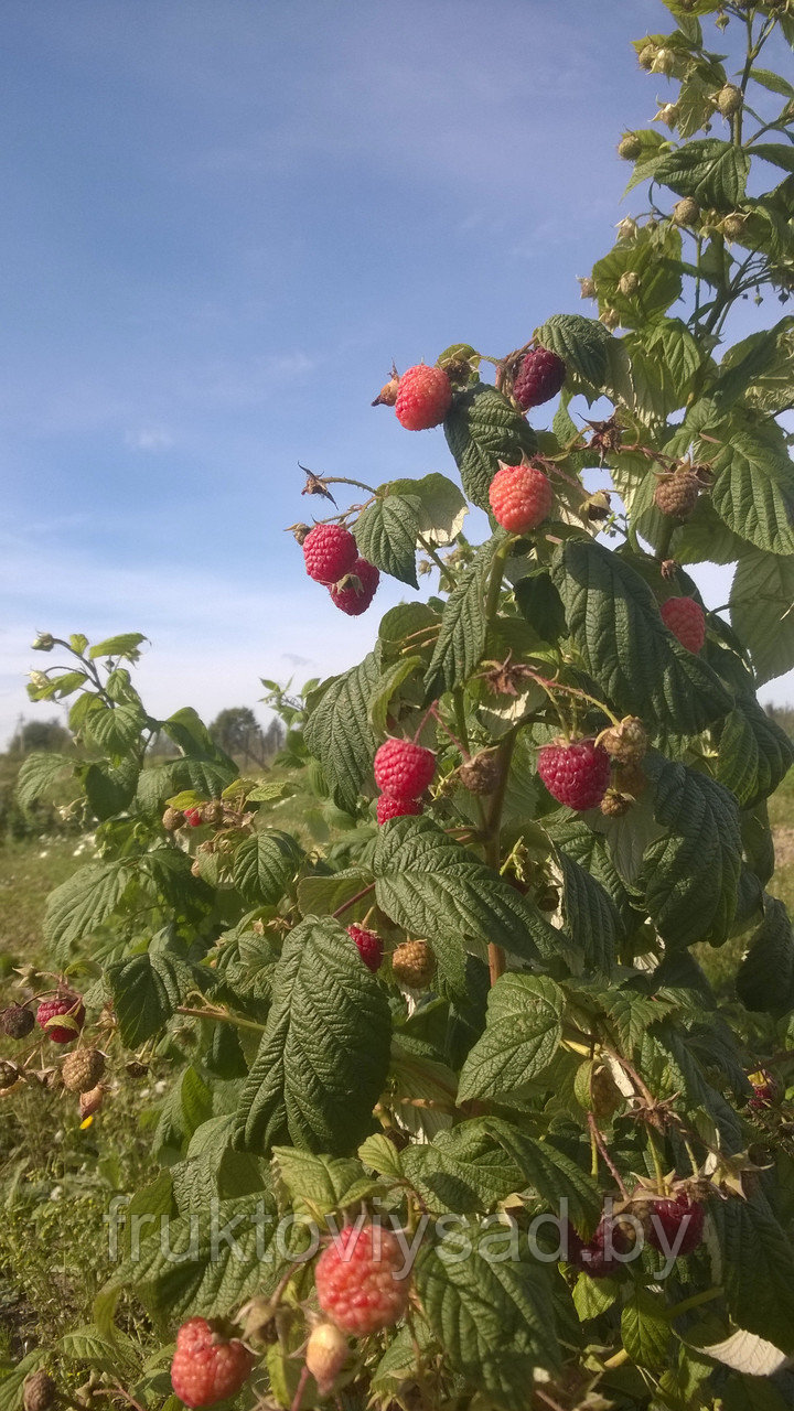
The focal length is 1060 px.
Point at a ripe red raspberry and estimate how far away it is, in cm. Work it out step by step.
Location: (363, 1280)
Opposite edges: (360, 1336), (366, 1225)
Size in the image = √((366 - 360)² + (1336 - 1225)²) = 111 px
Actual size ≈ 2.5 cm
Depth = focal length × actual size / size in the image = 1060 × 2.5 / 111 = 23.9 cm
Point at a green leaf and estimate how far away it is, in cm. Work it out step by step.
Location: (318, 1047)
Opposite edges: (301, 1146), (338, 923)
Size in the image = √((338 - 301)² + (1146 - 923)²) = 226 px
Actual size ≈ 6.5 cm
Depth = focal length × actual size / size in the image = 1060 × 6.5 / 226 = 30.5 cm
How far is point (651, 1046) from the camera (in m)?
0.317
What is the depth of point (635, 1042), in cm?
31.4
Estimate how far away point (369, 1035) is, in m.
0.301
